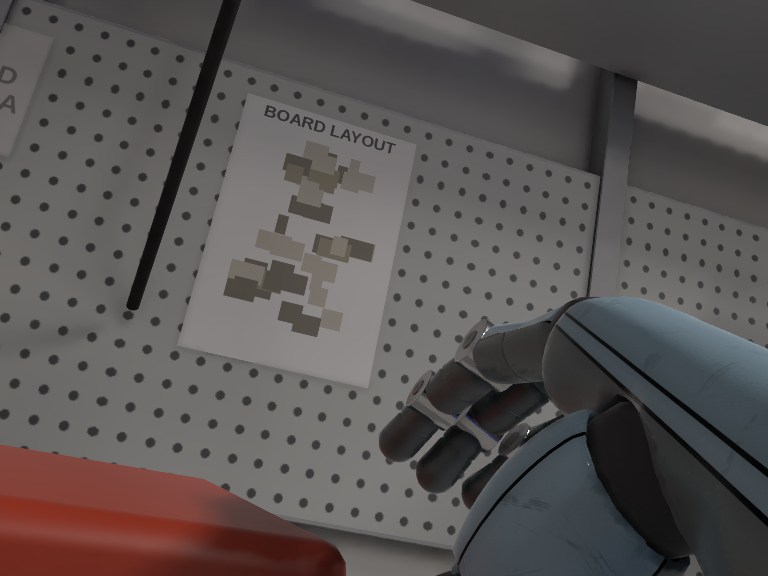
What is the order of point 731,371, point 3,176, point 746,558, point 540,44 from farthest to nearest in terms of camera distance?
point 540,44, point 3,176, point 731,371, point 746,558

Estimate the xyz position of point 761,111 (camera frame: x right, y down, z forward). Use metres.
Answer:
(0.504, -0.236, 0.874)

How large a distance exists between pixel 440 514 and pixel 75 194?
0.499 meters

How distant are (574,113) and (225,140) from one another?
468 millimetres

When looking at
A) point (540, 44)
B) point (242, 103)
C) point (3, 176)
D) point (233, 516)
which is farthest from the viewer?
point (540, 44)

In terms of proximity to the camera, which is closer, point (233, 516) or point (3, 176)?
point (233, 516)

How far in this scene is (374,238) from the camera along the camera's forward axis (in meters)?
0.731

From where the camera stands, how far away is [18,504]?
0.136 m

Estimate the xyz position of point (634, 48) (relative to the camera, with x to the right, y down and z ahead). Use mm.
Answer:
(308, -294, 804)

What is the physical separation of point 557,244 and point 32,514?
72.0 cm

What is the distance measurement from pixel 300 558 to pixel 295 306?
21.31 inches

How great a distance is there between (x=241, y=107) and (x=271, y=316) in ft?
0.777

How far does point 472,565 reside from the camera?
10.7cm

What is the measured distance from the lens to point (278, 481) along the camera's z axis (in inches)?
25.72

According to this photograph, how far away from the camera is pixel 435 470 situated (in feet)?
0.777

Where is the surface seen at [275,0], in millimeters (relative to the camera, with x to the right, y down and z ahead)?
(-134, -354, 805)

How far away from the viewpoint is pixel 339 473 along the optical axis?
2.198ft

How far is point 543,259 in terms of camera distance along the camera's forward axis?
781mm

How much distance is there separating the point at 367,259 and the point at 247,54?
29.2cm

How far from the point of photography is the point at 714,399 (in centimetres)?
8.7

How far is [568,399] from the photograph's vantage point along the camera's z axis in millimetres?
127

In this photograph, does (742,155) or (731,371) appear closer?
(731,371)
